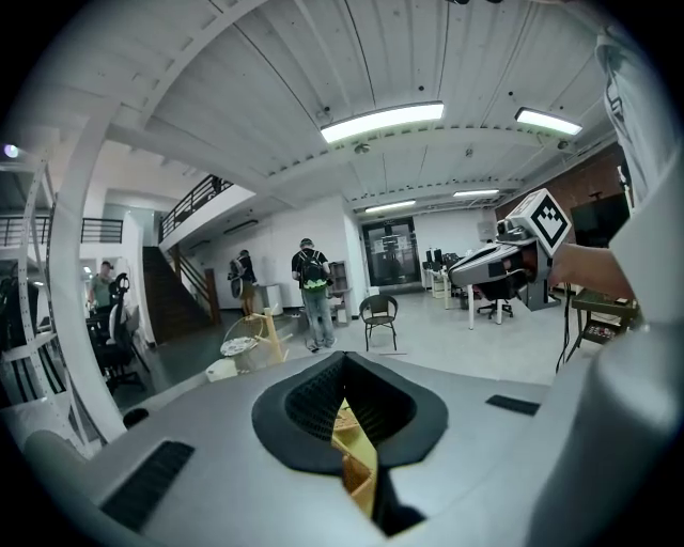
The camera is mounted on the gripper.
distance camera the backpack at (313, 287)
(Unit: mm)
Depth: 2274 millimetres.
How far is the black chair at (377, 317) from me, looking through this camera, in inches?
Roughly 89.9 inches from the viewpoint.
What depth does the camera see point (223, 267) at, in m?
4.389 metres or so.
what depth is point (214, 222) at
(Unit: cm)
Estimated at 311.4 centimetres.
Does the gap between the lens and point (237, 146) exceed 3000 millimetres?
no
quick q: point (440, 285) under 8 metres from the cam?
yes
